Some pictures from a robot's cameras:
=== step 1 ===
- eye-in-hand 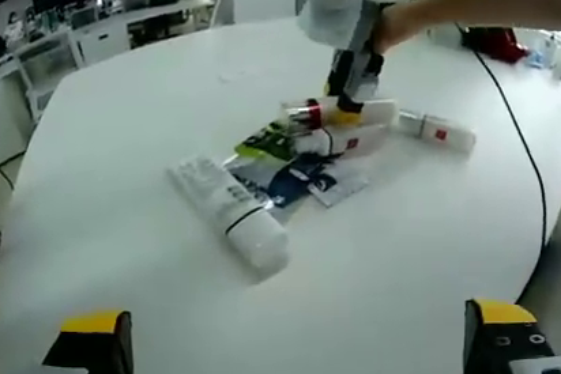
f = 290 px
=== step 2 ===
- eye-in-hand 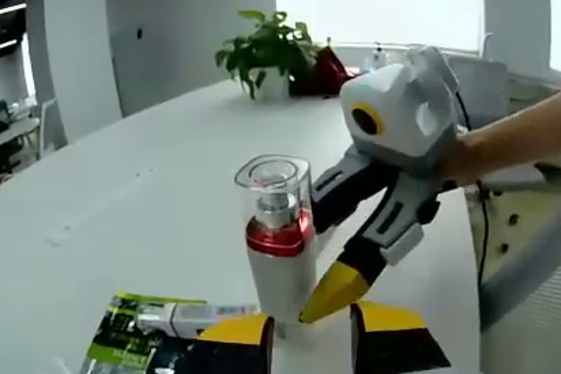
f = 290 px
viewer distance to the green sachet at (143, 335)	21.8 centimetres
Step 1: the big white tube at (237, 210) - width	4.8 centimetres
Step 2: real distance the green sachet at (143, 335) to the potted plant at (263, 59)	90.5 centimetres
